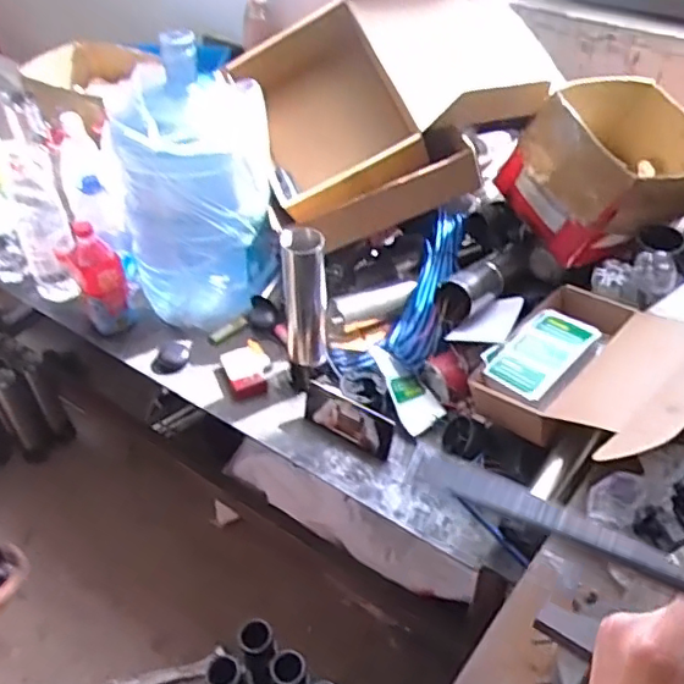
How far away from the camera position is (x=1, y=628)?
1508 millimetres

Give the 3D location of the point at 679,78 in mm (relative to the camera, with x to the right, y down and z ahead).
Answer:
(734, -572, 1506)

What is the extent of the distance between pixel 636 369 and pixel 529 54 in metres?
0.754

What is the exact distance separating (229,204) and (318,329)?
271 millimetres

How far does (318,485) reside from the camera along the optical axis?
1428 millimetres

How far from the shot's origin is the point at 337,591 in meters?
1.555

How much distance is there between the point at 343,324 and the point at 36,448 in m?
1.047

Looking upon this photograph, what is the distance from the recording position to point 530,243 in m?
1.389

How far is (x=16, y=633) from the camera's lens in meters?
1.519

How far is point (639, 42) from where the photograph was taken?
154.6cm

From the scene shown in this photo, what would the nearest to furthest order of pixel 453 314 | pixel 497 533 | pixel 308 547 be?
pixel 497 533
pixel 453 314
pixel 308 547

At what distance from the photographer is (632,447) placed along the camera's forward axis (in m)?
0.834

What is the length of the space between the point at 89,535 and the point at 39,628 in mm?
216

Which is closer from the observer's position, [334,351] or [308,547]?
[334,351]

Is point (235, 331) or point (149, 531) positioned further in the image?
point (149, 531)

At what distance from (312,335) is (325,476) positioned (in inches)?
9.33

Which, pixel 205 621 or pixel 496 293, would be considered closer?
pixel 496 293

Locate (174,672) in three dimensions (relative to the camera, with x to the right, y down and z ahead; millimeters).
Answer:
(-360, 709, 1487)

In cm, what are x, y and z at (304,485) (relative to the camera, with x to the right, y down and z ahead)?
(-7.8, 30.1, 145.4)

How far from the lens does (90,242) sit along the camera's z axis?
4.090 feet

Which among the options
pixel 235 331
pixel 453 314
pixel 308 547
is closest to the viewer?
pixel 453 314

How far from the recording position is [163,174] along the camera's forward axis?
3.782 ft

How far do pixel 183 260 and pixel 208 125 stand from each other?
0.796ft
